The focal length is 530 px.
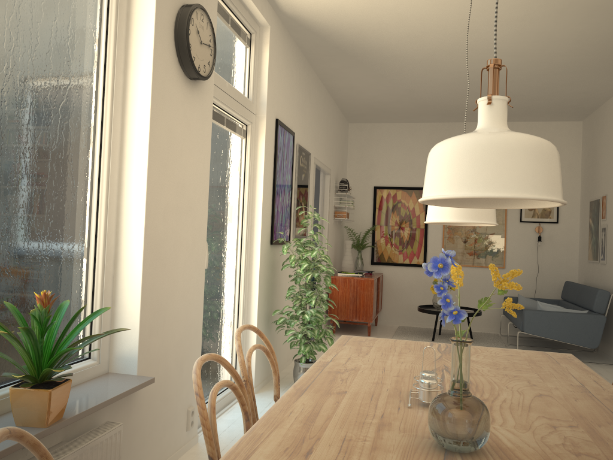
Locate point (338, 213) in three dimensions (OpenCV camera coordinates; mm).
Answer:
(413, -162, 6853)

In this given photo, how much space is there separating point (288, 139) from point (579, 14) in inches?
94.4

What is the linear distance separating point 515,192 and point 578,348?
644cm

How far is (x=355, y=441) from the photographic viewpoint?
1049 millimetres

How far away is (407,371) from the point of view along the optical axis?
5.41ft

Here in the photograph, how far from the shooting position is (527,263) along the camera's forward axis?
7.20 metres

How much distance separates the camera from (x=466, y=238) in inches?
291

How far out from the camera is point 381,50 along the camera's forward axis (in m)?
4.80

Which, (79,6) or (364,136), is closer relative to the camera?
(79,6)

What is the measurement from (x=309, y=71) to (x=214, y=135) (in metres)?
2.27

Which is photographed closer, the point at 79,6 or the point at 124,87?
the point at 79,6

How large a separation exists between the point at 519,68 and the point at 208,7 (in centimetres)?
345

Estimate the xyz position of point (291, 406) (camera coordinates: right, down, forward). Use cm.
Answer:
(-3, 42, 125)

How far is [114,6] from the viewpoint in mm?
2319

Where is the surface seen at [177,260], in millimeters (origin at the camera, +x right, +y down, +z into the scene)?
(-645, 171, 2655)

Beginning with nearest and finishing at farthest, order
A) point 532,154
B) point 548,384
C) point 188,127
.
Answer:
point 532,154 < point 548,384 < point 188,127

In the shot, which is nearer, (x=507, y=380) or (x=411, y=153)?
(x=507, y=380)

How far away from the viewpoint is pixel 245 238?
389 cm

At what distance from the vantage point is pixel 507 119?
7.19 metres

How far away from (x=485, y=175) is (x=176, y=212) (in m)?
2.06

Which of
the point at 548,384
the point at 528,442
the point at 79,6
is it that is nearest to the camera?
the point at 528,442

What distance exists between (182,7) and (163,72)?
1.26 feet

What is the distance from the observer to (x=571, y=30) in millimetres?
4200
